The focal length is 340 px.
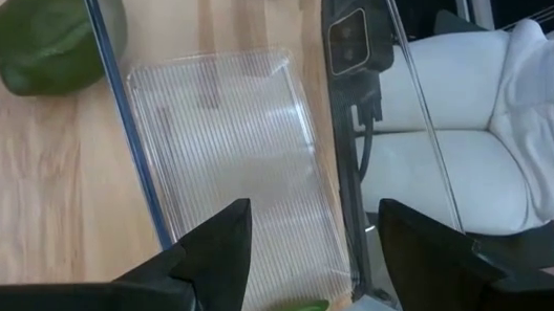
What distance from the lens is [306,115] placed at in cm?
27.8

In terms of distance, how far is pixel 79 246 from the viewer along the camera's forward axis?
20.1 centimetres

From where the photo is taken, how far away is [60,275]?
195 millimetres

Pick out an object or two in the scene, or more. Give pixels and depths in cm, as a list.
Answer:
- round green pepper (50,34): 17.0 cm

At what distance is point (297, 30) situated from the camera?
0.29m

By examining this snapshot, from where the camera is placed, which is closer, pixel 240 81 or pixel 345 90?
pixel 240 81

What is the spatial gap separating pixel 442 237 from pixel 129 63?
0.710 ft

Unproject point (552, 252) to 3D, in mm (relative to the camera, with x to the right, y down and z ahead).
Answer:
(586, 208, 700)

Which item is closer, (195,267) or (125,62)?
(195,267)

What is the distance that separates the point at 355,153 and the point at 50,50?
0.721ft

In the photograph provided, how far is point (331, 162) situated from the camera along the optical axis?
282 mm

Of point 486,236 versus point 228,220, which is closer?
point 228,220

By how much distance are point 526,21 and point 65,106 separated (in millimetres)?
747

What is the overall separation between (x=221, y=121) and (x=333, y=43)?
117 mm

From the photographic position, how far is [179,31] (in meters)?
0.24

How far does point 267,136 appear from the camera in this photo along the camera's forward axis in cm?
26.1

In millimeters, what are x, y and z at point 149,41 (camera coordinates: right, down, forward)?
(-87, -78, 233)

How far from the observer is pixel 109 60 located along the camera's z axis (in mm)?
125
